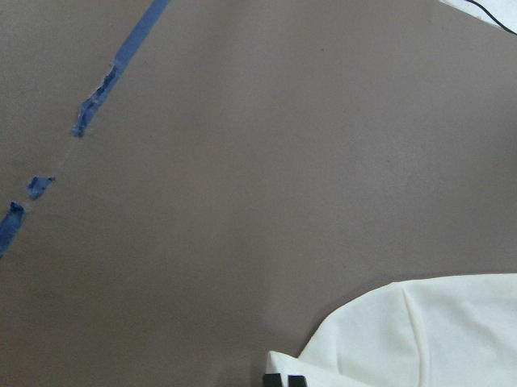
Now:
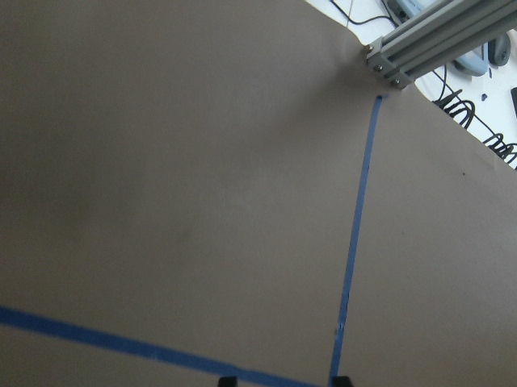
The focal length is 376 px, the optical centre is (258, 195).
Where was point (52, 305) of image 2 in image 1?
out of view
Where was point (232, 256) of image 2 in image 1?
out of view
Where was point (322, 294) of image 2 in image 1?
out of view
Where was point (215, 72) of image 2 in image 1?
[409, 137]
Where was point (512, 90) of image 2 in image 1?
out of view
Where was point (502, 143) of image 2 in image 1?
out of view
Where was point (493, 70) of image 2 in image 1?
out of view
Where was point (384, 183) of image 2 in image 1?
out of view
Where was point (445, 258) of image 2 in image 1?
out of view
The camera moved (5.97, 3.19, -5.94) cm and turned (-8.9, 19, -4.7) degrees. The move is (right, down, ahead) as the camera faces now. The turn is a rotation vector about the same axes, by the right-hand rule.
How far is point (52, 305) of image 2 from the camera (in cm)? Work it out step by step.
Same point in image 1: out of view, so can't triangulate
Estimated depth ≈ 23.5 cm
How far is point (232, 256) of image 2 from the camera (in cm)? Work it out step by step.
Same point in image 1: out of view, so can't triangulate
Estimated depth ≈ 30.9 cm
